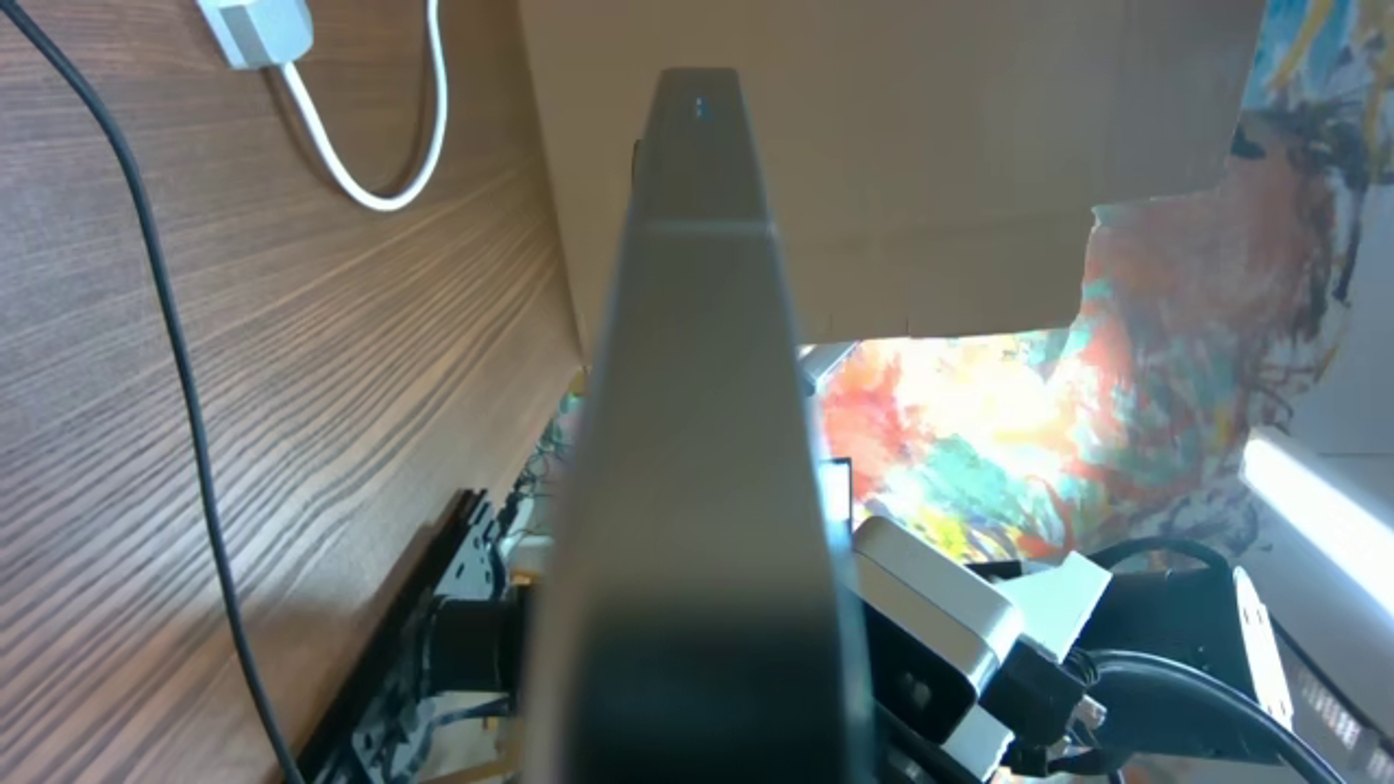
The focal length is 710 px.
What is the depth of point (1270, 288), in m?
2.137
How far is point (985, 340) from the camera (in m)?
2.269
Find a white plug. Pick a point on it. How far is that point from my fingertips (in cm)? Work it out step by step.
Where the fingertips would meet: at (690, 644), depth ≈ 9.5 cm
White plug: at (258, 35), depth ≈ 35.5 cm
Forward = object depth − fingertip depth = 35.5 − 9.5 = 26.0 cm
Right of the fingertips ≈ -22.2 cm
Down from the fingertips ≈ -21.6 cm
Total distance = √(forward² + right² + down²) = √(26.0² + (-22.2)² + (-21.6)²) = 40.4 cm
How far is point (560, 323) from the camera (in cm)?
88.0
